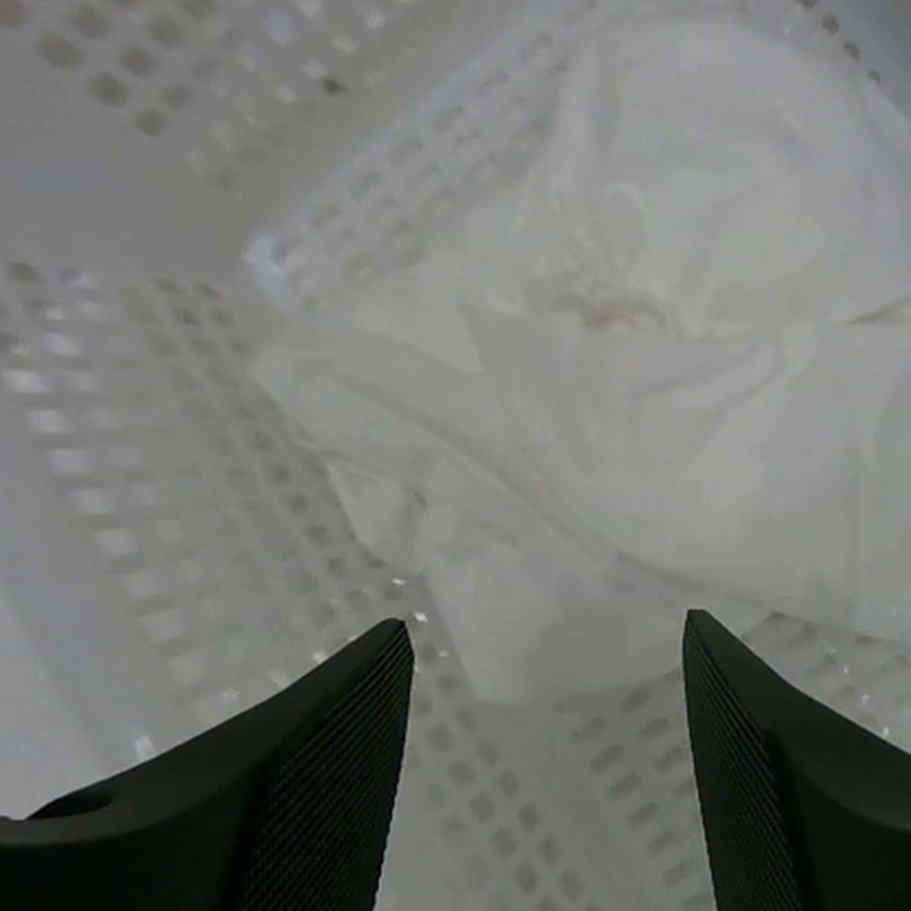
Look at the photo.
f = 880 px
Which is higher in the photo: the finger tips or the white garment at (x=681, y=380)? The white garment at (x=681, y=380).
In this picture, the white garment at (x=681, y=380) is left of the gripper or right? Right.
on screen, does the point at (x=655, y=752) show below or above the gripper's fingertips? Below.
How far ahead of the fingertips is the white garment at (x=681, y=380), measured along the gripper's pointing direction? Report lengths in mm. About 100 millimetres.
